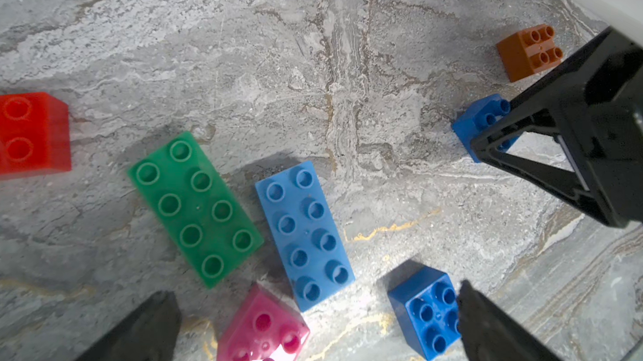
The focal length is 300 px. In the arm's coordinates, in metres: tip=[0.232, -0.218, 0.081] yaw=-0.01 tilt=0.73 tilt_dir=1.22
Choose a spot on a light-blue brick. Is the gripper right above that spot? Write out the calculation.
Light-blue brick: at (304, 233)
Spot straight below the gripper: (286, 274)
Offset right in the image: about 0.008 m
Offset up in the image: about 0.018 m
Image right, in the arm's axes = (cos(yaw), sin(yaw)) = (cos(-0.01), sin(-0.01)) = (1.000, -0.010)
Image up, in the arm's axes = (-sin(yaw), cos(yaw)) = (0.010, 1.000)
Move = offset right * image right + offset up * image up = 0.008 * (1.000, -0.010) + 0.018 * (0.010, 1.000) = (0.008, 0.018) m
Goal = tip + move = (0.232, -0.218) + (0.008, 0.018) = (0.240, -0.200) m
Distance to move = sqrt(0.008^2 + 0.018^2) = 0.01970 m
Lined up (within 0.02 m)? 0.01970 < 0.02, so yes
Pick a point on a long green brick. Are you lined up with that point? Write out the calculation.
Long green brick: at (194, 209)
Spot straight below the gripper: (286, 274)
Offset right in the image: about -0.044 m
Offset up in the image: about 0.029 m
Image right, in the arm's axes = (cos(yaw), sin(yaw)) = (cos(-0.01), sin(-0.01)) = (1.000, -0.010)
Image up, in the arm's axes = (-sin(yaw), cos(yaw)) = (0.010, 1.000)
Move = offset right * image right + offset up * image up = -0.044 * (1.000, -0.010) + 0.029 * (0.010, 1.000) = (-0.044, 0.029) m
Goal = tip + move = (0.232, -0.218) + (-0.044, 0.029) = (0.188, -0.189) m
Distance to move = sqrt((-0.044)^2 + 0.029^2) = 0.053 m
Lined up (within 0.02 m)? 0.053 >= 0.02, so no
